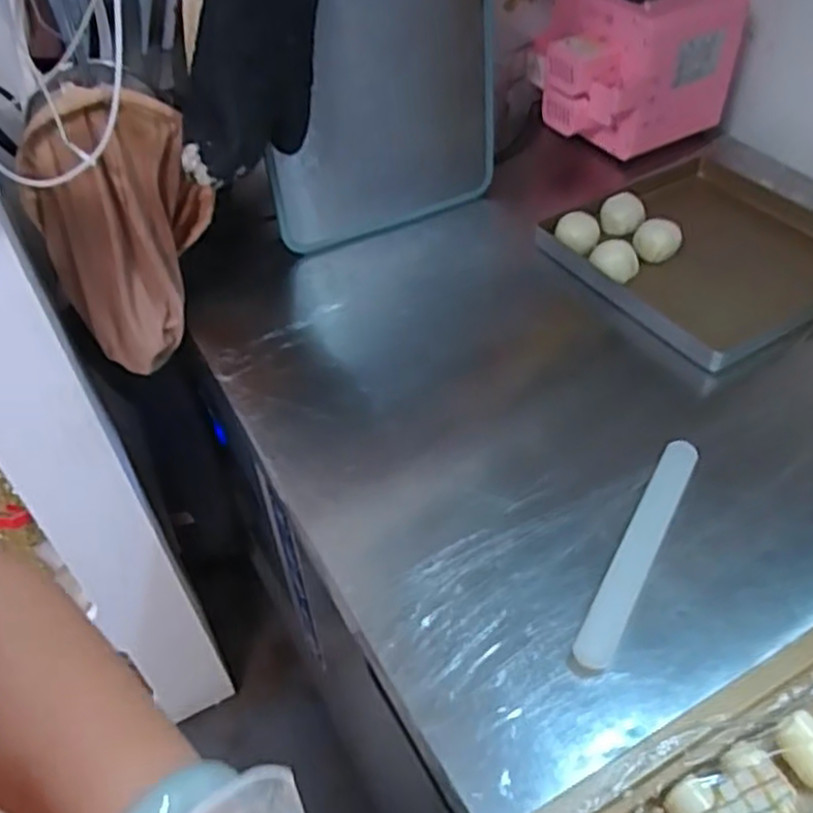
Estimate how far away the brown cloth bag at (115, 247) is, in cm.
78.1
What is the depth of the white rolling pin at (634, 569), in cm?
59.8
